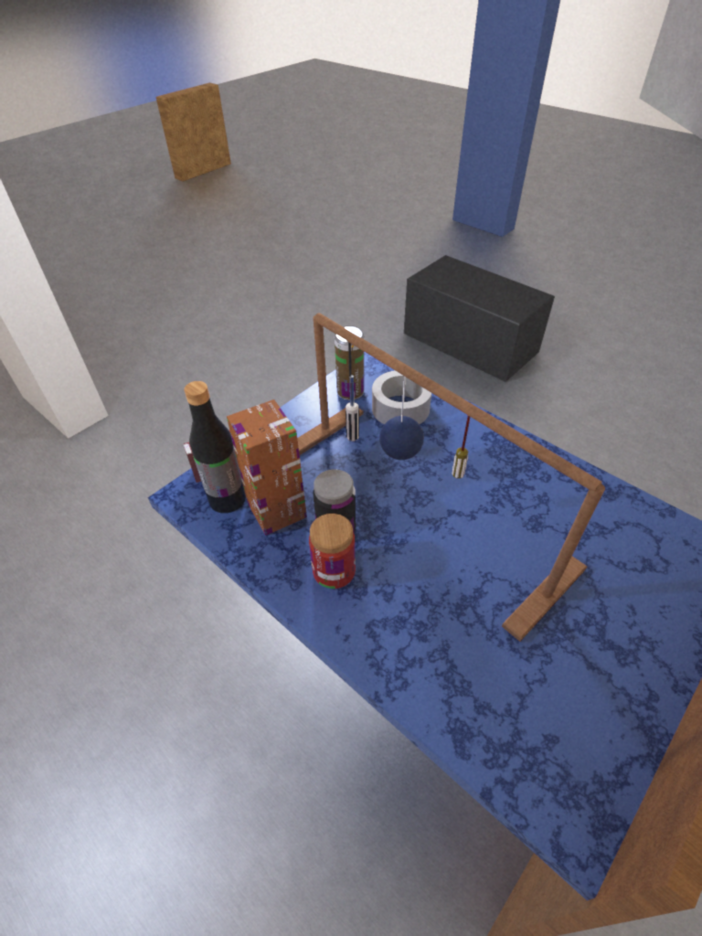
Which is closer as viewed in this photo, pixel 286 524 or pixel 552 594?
pixel 552 594

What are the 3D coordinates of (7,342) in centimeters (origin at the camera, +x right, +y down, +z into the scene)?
(-105.8, -38.7, 170.1)

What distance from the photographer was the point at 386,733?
4.112 feet

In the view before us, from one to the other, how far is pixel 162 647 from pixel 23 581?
0.476 m

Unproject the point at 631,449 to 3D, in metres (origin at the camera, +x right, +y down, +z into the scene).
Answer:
(0.936, -0.063, 1.845)

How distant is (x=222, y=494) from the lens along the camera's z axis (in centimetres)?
84.8

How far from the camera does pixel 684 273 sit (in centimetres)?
261.9

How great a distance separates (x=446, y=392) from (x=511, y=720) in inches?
15.97

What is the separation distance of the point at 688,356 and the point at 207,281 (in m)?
2.124

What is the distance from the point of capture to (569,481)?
0.914 meters

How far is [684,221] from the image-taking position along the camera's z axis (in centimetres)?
299.4

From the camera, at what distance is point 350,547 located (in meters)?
0.731

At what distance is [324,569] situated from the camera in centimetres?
74.5

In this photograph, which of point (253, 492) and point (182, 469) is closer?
point (253, 492)

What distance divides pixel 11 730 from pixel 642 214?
11.839ft

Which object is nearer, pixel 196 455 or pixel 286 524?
pixel 196 455

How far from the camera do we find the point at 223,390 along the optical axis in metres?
2.088
